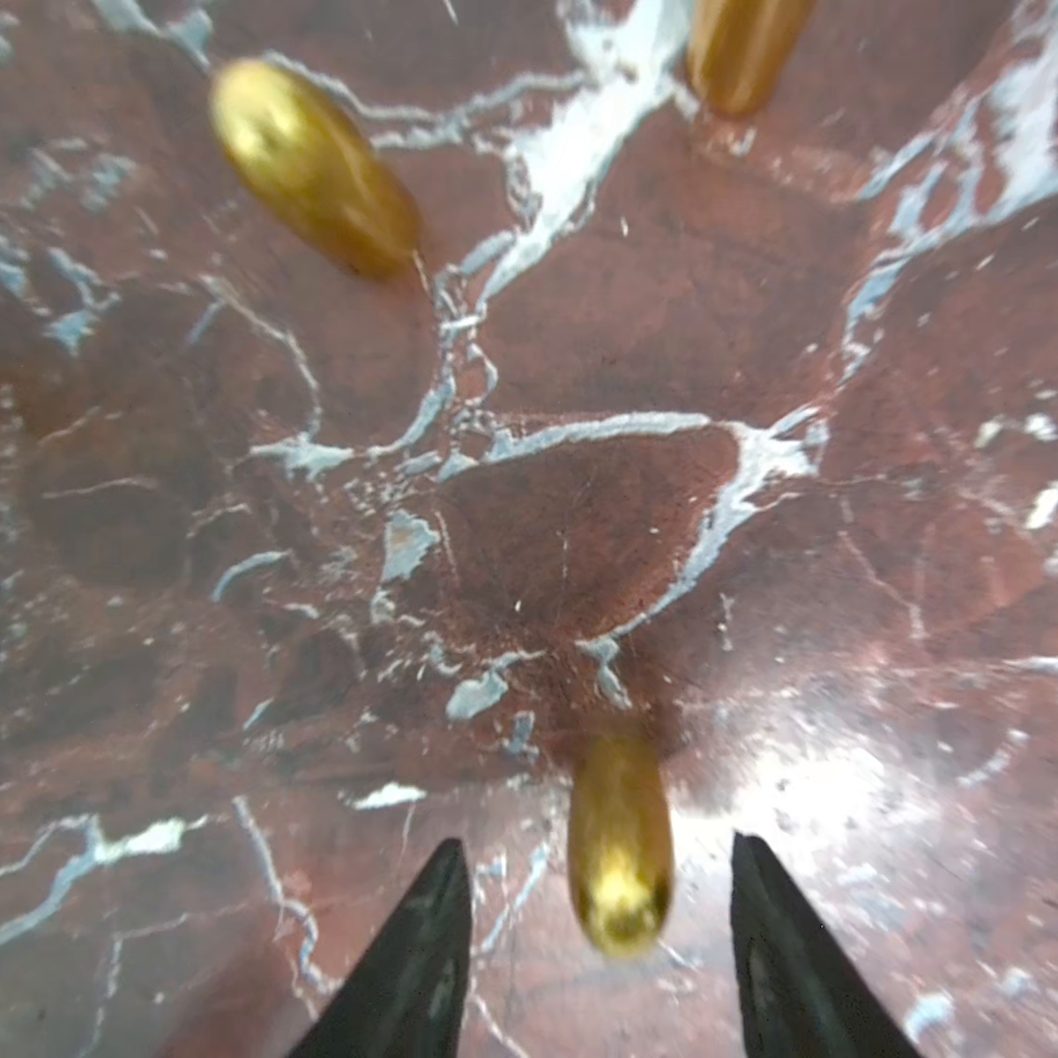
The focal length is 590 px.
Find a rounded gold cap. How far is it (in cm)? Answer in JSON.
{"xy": [620, 852], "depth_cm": 9.1}
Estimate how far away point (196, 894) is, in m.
0.126
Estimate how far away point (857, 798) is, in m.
0.122
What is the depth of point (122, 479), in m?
0.118
